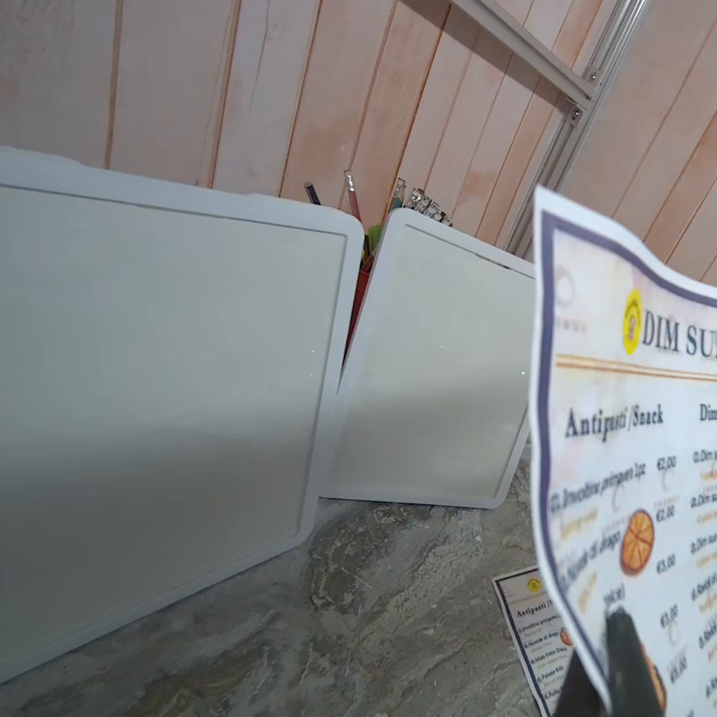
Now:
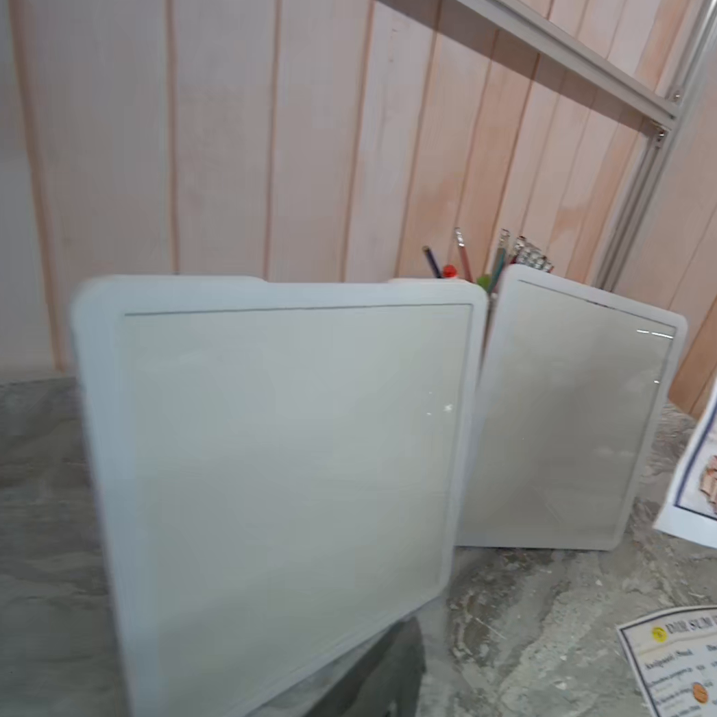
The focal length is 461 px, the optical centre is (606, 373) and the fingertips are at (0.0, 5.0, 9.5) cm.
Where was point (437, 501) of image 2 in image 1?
[299, 449]
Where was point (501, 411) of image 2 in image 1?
[381, 367]
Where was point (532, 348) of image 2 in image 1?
[417, 301]
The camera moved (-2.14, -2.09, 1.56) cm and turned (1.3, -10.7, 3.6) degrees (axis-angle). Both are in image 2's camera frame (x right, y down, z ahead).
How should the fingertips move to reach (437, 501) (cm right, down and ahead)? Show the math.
Match in image 1: (299, 449)
Lens distortion: small, but non-square pixels can throw off triangulation
Depth: about 30.4 cm
Right of the camera: about -11.1 cm
Down from the camera: about 7.9 cm
From the fingertips = (right, down, depth) - fingertips = (-11.1, 7.9, 30.4) - (0.0, 5.0, 9.5) = (-11.1, 2.9, 20.9) cm
Between the fingers? no
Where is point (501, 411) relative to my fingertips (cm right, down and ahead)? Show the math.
Match in image 1: (381, 367)
Lens distortion: small, but non-square pixels can throw off triangulation
Depth: about 33.2 cm
Right of the camera = (x - centre x) * depth / focal length = (501 - 606) * 33.2 / 461 = -7.6 cm
Down from the camera = (y - centre y) * depth / focal length = (411 - 373) * 33.2 / 461 = 2.7 cm
From the fingertips = (right, down, depth) - fingertips = (-7.6, 2.7, 33.2) - (0.0, 5.0, 9.5) = (-7.6, -2.3, 23.7) cm
Between the fingers? no
